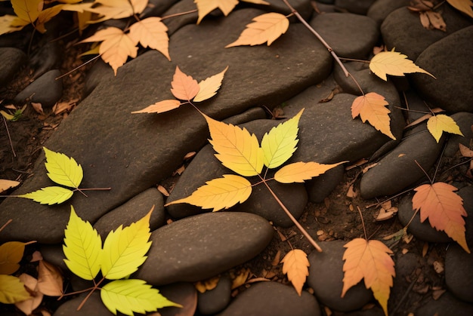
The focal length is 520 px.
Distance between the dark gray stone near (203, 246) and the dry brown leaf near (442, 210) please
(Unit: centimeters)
20.7 centimeters
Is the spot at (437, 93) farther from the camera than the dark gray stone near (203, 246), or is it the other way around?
The spot at (437, 93)
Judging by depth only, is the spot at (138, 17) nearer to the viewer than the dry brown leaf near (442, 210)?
No
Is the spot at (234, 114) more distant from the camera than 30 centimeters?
Yes
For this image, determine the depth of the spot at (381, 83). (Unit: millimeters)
530 millimeters
